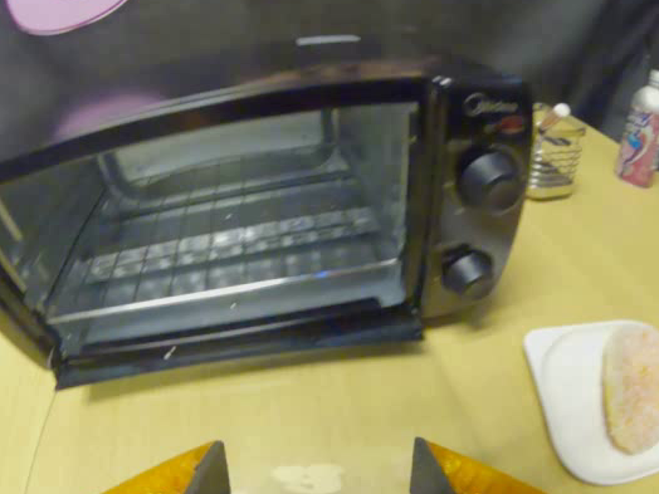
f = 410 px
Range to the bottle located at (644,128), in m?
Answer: 0.428
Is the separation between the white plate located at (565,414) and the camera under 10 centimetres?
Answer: No.
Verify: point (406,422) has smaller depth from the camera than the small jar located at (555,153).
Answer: Yes.
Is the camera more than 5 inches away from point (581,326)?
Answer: Yes.
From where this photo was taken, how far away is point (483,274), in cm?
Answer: 23.6
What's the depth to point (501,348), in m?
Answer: 0.271
